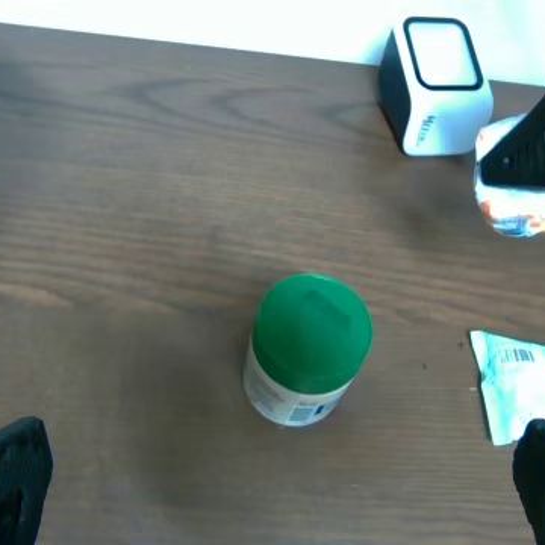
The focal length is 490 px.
the white box-shaped barcode scanner @ <435, 90> approach depth from fingertips: 415 mm
left-right and up-down from the gripper's centerline to the white box-shaped barcode scanner @ <435, 90>: right: 145 mm and up: 24 mm
forward gap from the gripper tips along the gripper's pointing direction to the round green lid @ <314, 324>: 160 mm
the round green lid @ <314, 324> horizontal side vs hand: right
